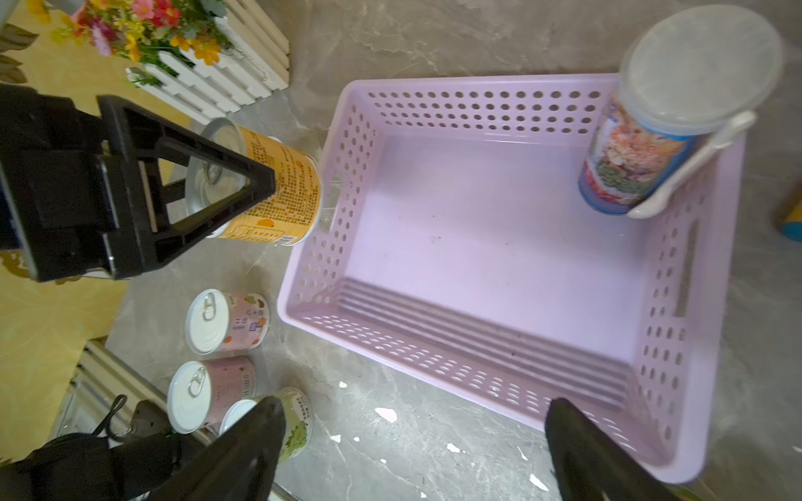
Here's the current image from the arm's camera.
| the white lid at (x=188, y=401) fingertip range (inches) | 14.7 |
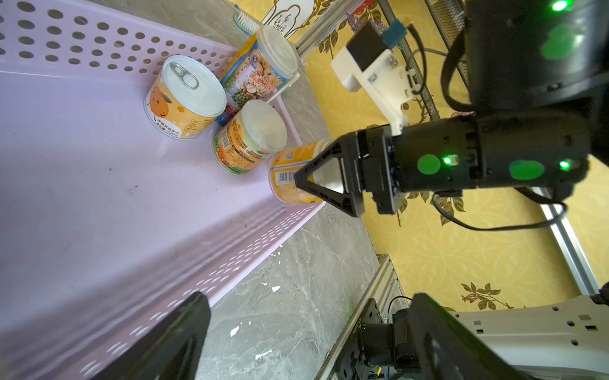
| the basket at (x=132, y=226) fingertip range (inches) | 8.3 |
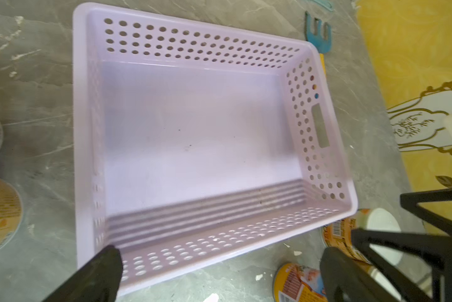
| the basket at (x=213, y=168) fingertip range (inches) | 8.6 |
